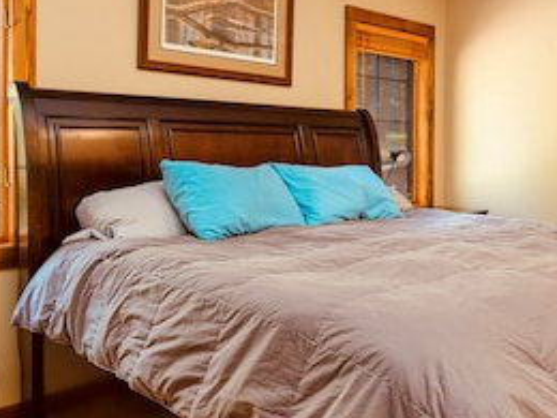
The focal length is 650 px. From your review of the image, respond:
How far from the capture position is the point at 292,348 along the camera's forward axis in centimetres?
130

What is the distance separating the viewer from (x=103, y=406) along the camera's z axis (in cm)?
220

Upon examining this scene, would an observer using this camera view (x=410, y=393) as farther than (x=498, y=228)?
No

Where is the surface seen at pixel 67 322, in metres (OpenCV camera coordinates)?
(-0.66, 0.37, 2.22)

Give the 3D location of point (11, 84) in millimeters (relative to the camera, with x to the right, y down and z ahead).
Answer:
(-1046, -497, 2837)

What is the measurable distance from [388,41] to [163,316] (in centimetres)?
314

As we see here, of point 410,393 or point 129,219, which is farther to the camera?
point 129,219

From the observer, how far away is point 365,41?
13.7 ft

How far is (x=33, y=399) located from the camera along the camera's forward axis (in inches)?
105

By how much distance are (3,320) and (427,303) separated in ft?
7.06

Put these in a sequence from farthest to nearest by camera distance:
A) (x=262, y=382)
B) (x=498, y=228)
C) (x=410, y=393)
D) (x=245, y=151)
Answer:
(x=245, y=151)
(x=498, y=228)
(x=262, y=382)
(x=410, y=393)

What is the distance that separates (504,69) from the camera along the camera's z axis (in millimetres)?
4250

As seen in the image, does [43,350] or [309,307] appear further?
[43,350]

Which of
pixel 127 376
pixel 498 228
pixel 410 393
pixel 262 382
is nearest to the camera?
pixel 410 393

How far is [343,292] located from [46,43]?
2086 mm

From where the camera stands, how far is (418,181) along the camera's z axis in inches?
181

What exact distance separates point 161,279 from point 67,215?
1126 mm

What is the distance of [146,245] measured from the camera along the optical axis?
2262 millimetres

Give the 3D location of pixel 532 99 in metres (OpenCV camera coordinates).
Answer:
(1.69, -0.72, 4.08)

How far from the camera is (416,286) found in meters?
1.47

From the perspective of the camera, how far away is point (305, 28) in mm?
3831

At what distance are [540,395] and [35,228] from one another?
6.99 feet

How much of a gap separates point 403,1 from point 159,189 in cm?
248
